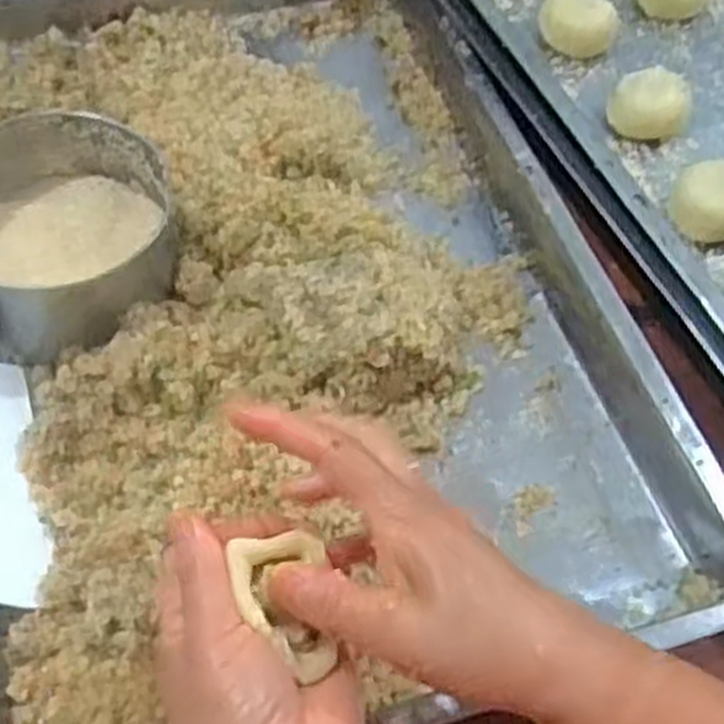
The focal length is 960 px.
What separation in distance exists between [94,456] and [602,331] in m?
0.297

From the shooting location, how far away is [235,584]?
36.3 centimetres

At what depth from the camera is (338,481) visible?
36.5cm

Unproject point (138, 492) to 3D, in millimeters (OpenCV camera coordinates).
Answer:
(-124, 72, 526)

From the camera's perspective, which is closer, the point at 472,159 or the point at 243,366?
the point at 243,366

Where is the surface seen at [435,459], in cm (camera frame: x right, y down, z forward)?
(4.2, 5.5, 54.6)

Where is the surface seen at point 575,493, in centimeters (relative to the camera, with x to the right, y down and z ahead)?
(11.6, 7.1, 52.5)

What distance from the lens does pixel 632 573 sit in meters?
0.495

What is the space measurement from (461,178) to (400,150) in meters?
0.053

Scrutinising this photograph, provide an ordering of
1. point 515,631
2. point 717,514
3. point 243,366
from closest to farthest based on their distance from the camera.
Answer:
1. point 515,631
2. point 717,514
3. point 243,366

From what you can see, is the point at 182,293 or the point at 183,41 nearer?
the point at 182,293

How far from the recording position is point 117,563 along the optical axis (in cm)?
49.9

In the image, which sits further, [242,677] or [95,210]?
[95,210]

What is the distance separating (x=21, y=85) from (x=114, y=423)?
285 millimetres

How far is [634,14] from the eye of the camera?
2.417ft

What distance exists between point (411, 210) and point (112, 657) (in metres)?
0.351

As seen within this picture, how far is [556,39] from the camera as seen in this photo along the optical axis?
0.717 m

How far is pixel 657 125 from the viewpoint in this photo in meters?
0.652

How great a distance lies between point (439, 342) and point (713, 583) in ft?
0.625

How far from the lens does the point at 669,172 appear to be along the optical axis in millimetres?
643

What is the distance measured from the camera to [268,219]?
0.632 metres

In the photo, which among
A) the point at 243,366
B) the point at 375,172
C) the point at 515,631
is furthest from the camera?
the point at 375,172

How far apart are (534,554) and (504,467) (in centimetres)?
5.4
